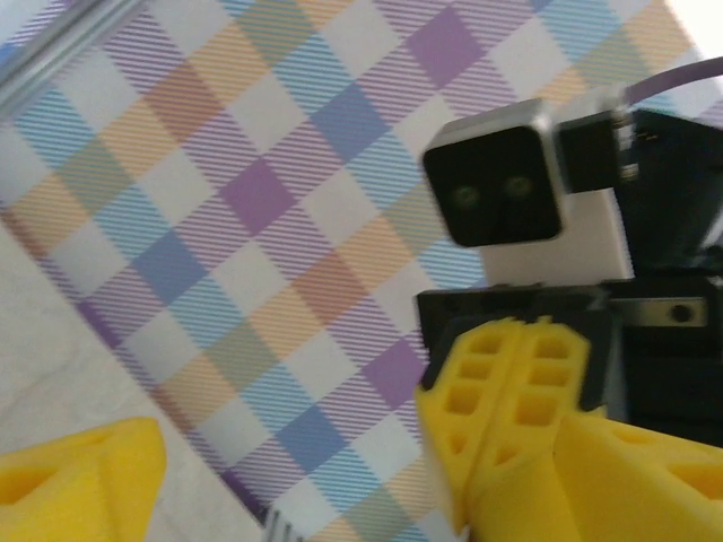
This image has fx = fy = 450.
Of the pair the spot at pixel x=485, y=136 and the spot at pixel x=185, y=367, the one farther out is the spot at pixel x=185, y=367.
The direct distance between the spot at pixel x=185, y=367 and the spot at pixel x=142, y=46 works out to 19 in.
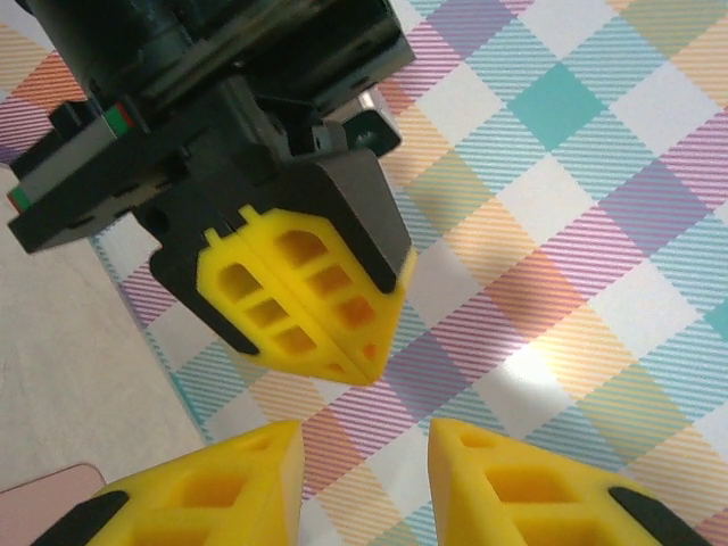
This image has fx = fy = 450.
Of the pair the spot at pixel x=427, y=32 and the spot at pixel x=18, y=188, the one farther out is the spot at pixel x=427, y=32.
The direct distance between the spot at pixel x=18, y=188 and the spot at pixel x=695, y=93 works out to 27 in.
